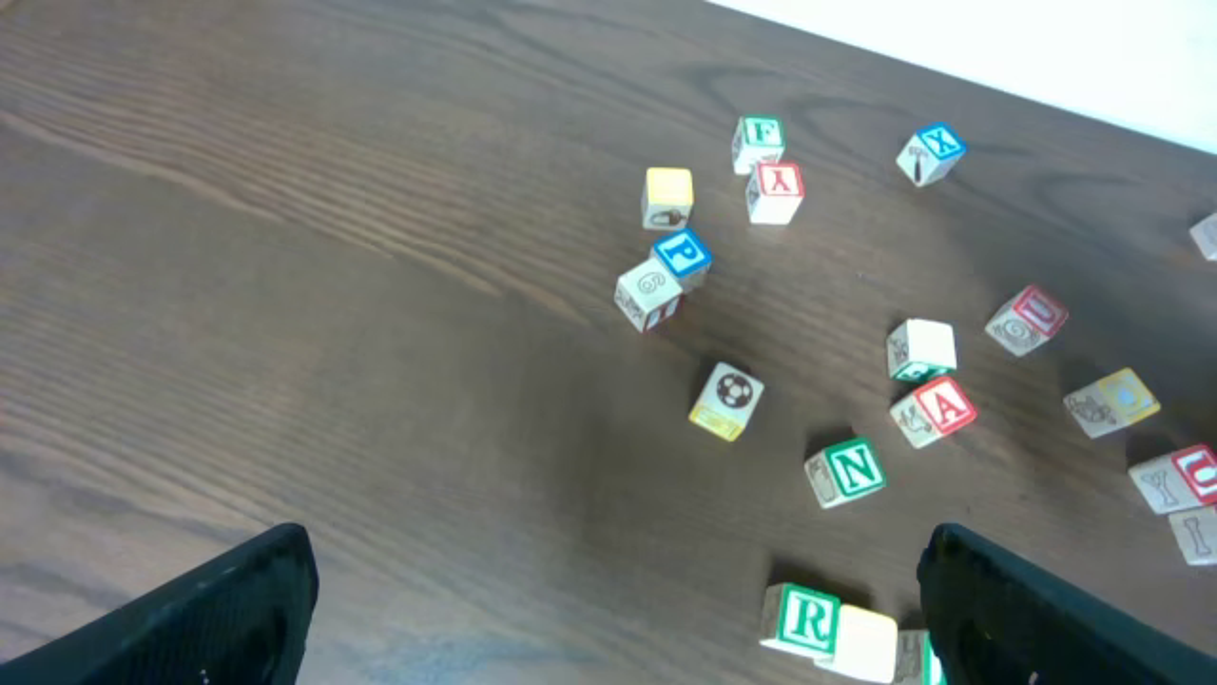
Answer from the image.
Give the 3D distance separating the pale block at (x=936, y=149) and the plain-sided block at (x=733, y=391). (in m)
0.262 meters
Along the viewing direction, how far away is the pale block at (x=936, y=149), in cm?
45.6 centimeters
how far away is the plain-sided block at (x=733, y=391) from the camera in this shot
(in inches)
14.0 inches
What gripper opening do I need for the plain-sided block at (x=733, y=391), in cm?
2.9 centimeters
